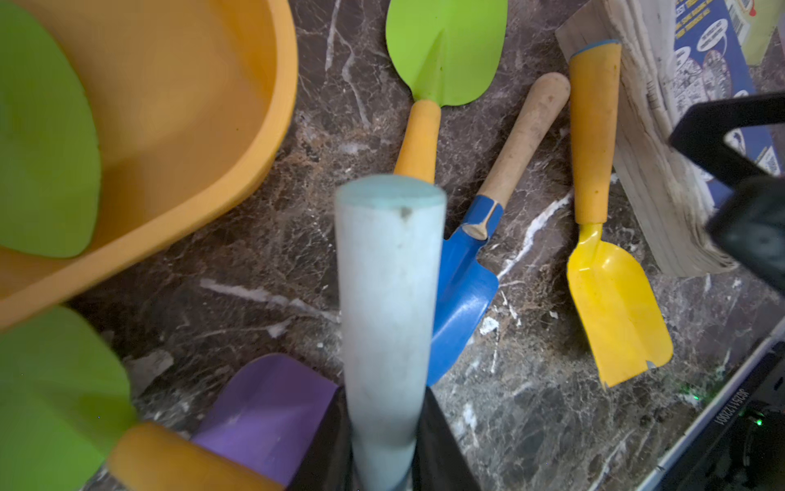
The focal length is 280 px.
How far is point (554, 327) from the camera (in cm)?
19.4
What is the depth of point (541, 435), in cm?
19.1
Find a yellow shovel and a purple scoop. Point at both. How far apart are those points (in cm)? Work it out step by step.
Yellow shovel: pixel (611, 292), depth: about 19.8 cm
Purple scoop: pixel (263, 420), depth: about 12.5 cm
Gap across the image: about 22.4 cm
Depth gap = 19.8 - 12.5 = 7.3 cm
Total distance = sqrt(gap across the image^2 + depth gap^2) = sqrt(22.4^2 + 7.3^2) = 23.6 cm
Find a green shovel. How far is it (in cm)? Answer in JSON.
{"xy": [445, 36], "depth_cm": 15.9}
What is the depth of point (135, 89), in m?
0.12
